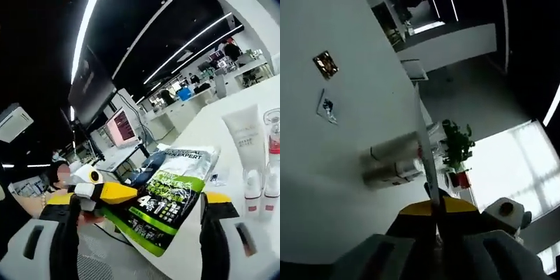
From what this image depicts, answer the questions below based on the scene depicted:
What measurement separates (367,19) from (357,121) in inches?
26.01

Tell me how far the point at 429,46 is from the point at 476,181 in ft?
8.90

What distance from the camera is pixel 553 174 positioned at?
5.858 feet

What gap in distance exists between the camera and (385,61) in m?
0.70

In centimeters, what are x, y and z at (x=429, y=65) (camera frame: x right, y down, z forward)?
(16.9, -159.7, 287.7)

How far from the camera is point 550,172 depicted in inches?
72.01

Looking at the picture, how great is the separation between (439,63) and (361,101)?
2.97 metres

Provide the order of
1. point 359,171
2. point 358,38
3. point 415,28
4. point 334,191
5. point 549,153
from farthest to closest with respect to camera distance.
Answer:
point 415,28 → point 549,153 → point 358,38 → point 359,171 → point 334,191

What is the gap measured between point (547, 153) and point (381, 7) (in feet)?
15.43

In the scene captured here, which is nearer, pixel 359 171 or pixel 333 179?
pixel 333 179

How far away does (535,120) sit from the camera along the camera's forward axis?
232.4 cm

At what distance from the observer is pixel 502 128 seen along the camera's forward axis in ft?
8.36

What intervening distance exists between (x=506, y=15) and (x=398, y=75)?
2.64 m

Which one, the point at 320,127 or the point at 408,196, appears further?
the point at 408,196

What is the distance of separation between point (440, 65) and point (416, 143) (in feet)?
10.20

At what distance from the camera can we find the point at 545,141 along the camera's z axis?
2078 millimetres

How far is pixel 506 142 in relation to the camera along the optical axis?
244.5cm

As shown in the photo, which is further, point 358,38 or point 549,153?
point 549,153

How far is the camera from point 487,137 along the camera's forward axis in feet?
8.55

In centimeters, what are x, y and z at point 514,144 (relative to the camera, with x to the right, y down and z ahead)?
(176.7, 10.5, 235.5)

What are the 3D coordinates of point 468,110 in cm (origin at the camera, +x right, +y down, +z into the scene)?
(102.8, -61.6, 295.4)

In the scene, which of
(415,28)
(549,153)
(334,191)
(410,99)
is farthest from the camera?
(415,28)

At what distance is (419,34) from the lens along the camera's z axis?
259.7cm
